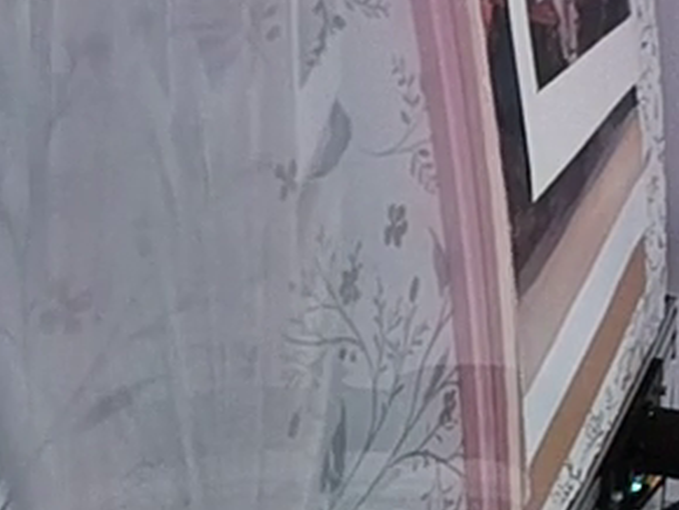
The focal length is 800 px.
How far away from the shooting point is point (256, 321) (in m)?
0.225

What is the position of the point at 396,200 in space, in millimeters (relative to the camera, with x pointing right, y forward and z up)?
(21, 288, 20)

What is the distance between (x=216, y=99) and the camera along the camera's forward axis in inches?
8.01

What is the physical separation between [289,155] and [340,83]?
0.037 metres

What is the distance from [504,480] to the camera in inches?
14.35

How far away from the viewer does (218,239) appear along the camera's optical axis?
0.209 m

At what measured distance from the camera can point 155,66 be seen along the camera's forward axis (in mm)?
185

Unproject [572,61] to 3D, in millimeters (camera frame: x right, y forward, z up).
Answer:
(138, 446, 111)

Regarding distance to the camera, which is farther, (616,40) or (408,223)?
(616,40)

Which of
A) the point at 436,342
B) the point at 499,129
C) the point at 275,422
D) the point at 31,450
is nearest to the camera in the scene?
the point at 31,450

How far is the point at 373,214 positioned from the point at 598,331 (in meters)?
0.312

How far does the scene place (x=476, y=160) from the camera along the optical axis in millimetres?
312

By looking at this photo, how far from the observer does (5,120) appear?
5.94 inches

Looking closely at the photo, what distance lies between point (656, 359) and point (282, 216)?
636mm

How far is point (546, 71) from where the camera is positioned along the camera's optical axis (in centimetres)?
40.6

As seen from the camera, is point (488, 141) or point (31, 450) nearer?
point (31, 450)

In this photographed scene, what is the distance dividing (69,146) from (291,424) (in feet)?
0.384

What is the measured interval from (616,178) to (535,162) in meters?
0.190

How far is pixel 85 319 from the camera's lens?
172 mm

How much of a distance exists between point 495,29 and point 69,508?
270mm

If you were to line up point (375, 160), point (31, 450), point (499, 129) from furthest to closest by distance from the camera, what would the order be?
point (499, 129) > point (375, 160) > point (31, 450)

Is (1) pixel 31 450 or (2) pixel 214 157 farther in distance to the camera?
(2) pixel 214 157

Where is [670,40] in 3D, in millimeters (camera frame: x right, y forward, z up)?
(337, 739, 210)
